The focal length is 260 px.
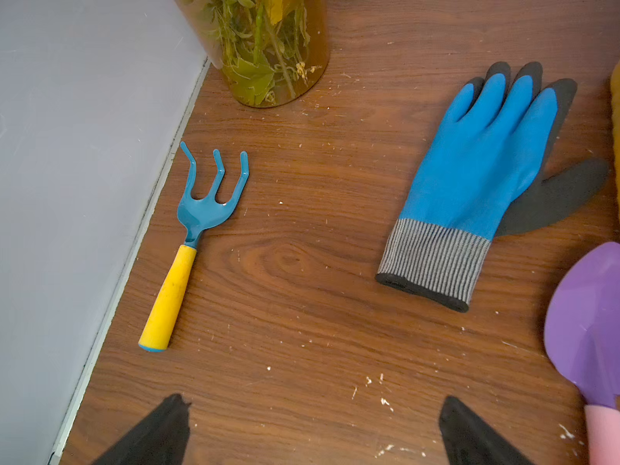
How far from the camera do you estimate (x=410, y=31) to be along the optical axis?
34.8 cm

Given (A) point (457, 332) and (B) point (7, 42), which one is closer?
(A) point (457, 332)

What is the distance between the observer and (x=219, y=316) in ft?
0.862

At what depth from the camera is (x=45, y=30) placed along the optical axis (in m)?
0.260

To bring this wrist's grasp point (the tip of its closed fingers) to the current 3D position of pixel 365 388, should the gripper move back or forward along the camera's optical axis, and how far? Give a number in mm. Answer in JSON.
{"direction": "forward", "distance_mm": 122}

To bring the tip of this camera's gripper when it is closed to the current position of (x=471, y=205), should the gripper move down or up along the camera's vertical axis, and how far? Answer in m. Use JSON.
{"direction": "up", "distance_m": 0.078}

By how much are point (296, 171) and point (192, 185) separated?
132 millimetres

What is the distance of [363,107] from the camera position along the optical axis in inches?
12.59

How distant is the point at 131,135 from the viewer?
33.1cm

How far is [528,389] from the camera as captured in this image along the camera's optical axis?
0.191 meters

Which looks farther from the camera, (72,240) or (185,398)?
(72,240)

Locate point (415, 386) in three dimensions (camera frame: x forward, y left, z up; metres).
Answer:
(0.207, -0.086, -0.119)

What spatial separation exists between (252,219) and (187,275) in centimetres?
8.9

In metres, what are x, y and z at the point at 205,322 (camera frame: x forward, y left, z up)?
(0.263, 0.108, -0.088)

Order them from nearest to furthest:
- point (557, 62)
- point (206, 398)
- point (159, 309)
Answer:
point (206, 398) < point (159, 309) < point (557, 62)

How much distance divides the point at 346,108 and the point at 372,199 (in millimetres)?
120

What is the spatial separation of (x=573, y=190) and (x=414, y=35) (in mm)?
249

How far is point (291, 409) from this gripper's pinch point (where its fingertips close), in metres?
0.156

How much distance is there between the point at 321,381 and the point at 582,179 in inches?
10.73

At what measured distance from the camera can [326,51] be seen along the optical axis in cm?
34.8

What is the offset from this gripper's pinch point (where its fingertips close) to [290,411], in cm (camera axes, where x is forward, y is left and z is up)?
(12.7, 1.7, -9.0)

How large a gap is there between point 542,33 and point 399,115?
0.177 metres

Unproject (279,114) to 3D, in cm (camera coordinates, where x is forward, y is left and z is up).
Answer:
(34.3, 3.9, 13.8)

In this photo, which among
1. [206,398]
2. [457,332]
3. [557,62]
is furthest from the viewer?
[557,62]

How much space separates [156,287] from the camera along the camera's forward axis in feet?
0.962

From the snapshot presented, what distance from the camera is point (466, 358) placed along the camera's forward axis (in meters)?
0.207

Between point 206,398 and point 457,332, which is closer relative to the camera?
point 457,332
